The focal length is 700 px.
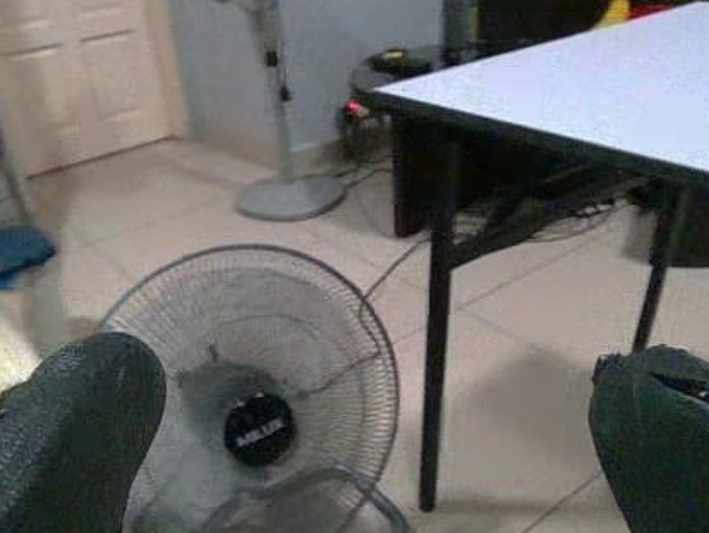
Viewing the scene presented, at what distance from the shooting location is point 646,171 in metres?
0.567

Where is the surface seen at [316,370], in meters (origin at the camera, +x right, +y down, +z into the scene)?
(-0.051, 0.142, 0.939)

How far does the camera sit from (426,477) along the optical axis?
1054mm

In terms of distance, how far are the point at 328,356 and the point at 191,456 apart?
22.2 centimetres

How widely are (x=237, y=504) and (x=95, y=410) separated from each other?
87.5 centimetres

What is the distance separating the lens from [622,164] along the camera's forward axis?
0.580m

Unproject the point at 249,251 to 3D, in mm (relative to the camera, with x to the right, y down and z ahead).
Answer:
(-133, -17, 889)

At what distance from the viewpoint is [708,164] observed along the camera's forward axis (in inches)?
21.53

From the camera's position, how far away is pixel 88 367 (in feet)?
0.265

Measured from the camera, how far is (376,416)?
0.962 m

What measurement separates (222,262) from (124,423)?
0.818 meters

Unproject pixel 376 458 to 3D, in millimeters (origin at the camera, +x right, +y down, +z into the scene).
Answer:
(31, 272, 978)

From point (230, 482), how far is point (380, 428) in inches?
8.81

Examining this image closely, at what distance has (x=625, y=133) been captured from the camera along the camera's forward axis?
0.628m

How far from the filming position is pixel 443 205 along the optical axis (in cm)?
83.1

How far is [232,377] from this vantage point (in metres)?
0.890
